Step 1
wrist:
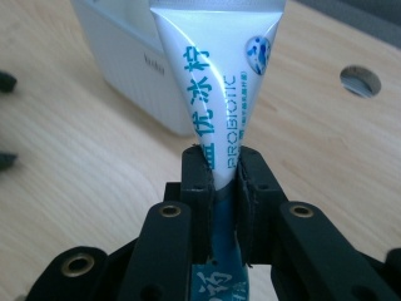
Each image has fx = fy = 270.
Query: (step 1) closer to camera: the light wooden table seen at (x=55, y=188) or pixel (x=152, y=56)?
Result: Pixel (x=152, y=56).
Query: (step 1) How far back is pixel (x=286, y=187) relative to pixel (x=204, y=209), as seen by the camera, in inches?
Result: Approx. 7.4 inches.
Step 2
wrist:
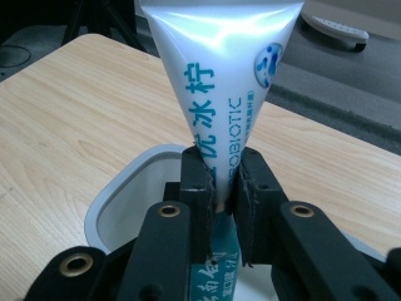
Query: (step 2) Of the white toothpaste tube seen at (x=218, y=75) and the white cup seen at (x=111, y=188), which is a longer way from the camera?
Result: The white cup.
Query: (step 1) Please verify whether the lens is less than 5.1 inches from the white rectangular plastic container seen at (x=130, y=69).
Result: No.
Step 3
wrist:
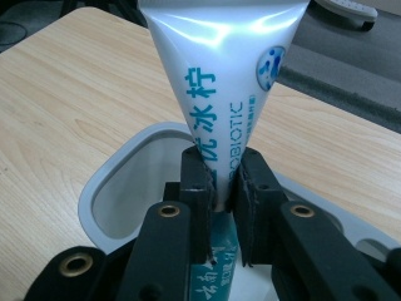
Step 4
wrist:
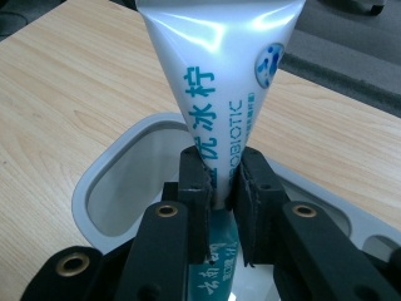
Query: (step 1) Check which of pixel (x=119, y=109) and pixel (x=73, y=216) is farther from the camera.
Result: Pixel (x=119, y=109).
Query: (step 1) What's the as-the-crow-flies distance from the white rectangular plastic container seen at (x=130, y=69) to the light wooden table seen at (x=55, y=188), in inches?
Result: Approx. 5.2 inches.
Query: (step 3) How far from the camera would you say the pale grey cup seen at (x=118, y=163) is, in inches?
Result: Approx. 5.4 inches.
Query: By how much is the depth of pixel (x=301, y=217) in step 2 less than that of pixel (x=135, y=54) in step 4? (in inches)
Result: 10.4 inches.
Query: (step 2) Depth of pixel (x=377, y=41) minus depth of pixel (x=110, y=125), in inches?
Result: Approx. 52.8 inches.
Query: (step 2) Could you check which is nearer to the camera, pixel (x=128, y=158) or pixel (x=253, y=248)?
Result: Pixel (x=253, y=248).
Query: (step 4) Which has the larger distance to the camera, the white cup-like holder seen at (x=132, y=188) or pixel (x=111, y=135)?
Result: Pixel (x=111, y=135).
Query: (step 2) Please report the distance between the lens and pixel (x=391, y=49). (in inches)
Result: Approx. 63.7 inches.
